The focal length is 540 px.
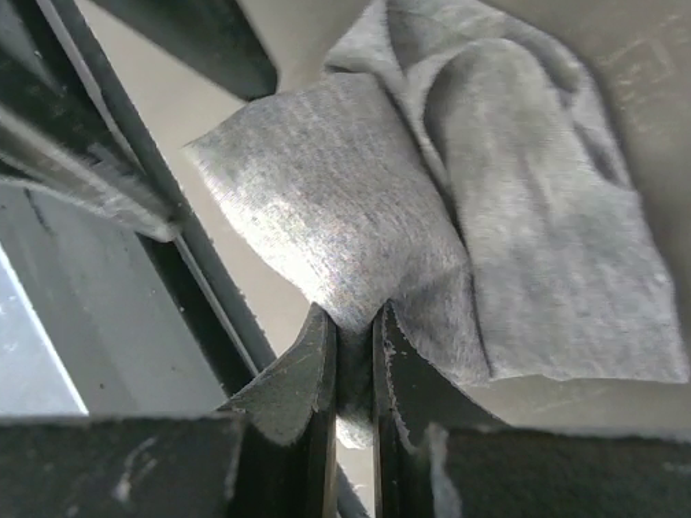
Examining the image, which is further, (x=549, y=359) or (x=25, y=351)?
(x=25, y=351)

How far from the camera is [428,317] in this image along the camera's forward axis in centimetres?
13.6

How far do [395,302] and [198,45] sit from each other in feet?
0.241

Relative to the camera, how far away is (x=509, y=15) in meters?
0.125

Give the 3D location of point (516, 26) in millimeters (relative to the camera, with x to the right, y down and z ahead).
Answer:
(41, -56, 124)

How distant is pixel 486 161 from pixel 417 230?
0.025 meters

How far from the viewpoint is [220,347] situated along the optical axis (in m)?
0.241

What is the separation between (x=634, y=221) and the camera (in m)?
0.118

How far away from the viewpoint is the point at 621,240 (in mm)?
118

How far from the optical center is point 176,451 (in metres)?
0.033

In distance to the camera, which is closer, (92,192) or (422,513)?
(422,513)

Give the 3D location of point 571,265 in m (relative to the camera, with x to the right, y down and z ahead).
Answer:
(0.053, 0.001, 0.122)

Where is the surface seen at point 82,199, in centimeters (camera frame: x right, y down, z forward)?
(-5.1, -1.2, 10.7)

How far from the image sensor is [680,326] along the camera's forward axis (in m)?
0.123

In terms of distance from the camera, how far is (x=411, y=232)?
0.416 ft

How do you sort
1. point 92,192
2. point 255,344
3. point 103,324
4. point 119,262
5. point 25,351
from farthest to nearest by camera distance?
point 25,351
point 103,324
point 119,262
point 255,344
point 92,192

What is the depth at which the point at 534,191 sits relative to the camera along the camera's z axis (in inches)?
4.94

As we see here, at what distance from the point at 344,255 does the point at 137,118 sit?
154mm

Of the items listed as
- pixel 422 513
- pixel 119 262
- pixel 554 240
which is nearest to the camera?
pixel 422 513

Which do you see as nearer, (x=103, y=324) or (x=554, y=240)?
(x=554, y=240)

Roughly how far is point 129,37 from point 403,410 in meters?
0.194

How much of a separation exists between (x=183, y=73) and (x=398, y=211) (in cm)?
11.7

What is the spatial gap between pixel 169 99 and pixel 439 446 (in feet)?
0.662
